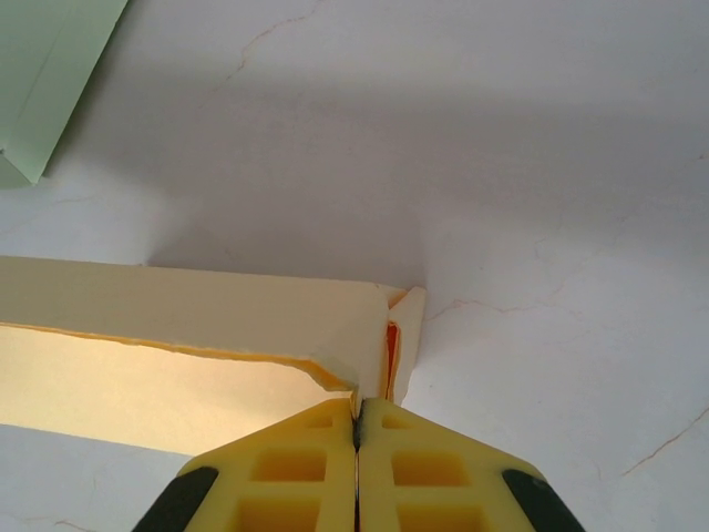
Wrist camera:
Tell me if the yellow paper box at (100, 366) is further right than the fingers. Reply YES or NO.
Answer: NO.
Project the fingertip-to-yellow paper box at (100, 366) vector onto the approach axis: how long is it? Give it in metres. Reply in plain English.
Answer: Around 0.015 m to go.
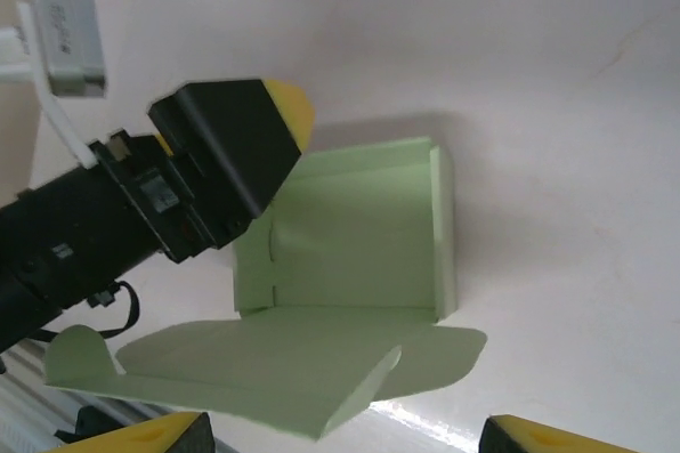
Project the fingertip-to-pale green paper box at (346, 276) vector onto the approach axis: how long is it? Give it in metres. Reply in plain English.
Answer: Around 0.226 m to go.
